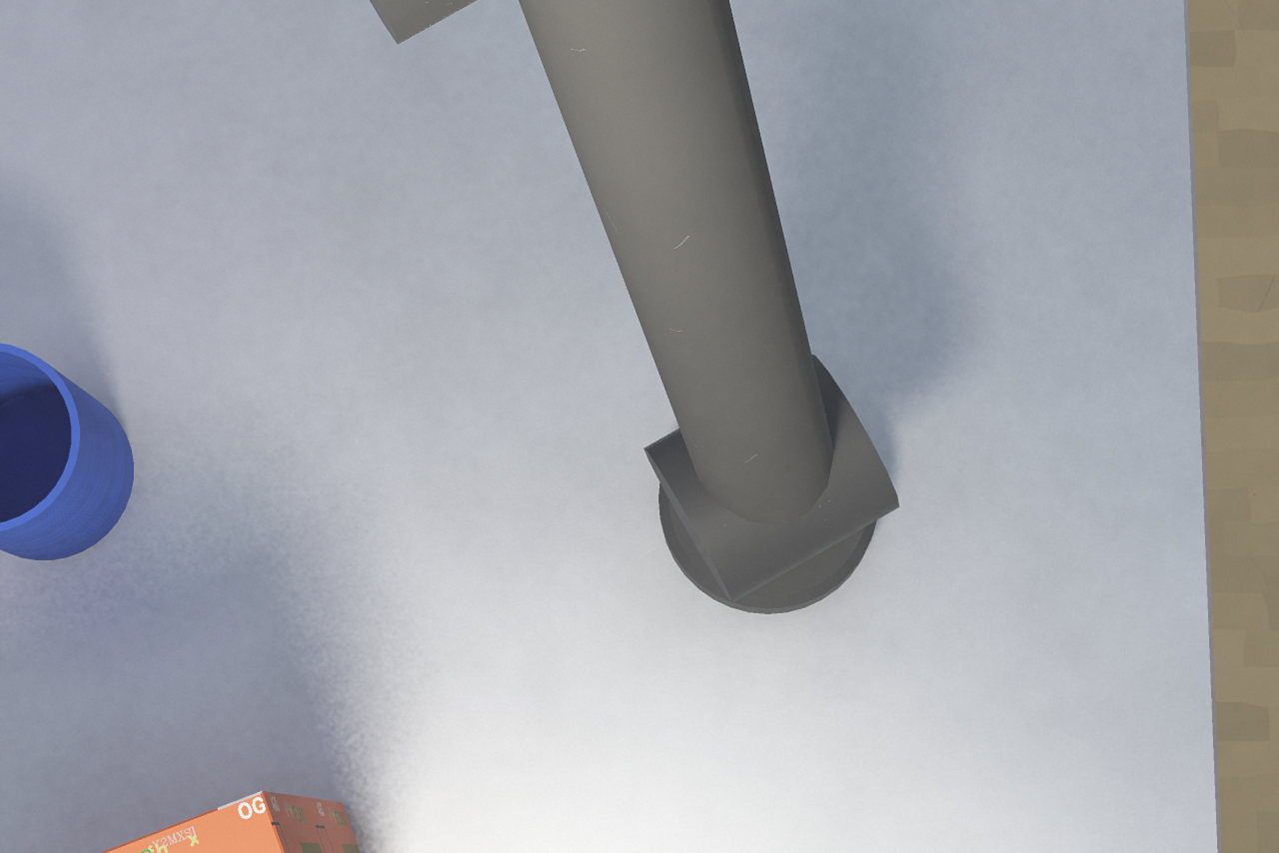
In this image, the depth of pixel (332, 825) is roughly one hundred fifteen centimetres.
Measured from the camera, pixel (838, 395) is one hundred ten centimetres away.
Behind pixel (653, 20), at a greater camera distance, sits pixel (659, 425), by fifty-one centimetres.
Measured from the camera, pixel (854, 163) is one hundred twenty-four centimetres away.
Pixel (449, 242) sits one hundred twenty-four centimetres from the camera.
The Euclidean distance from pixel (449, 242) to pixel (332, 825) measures twenty-four centimetres.
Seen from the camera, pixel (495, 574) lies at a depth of one hundred twenty-two centimetres.
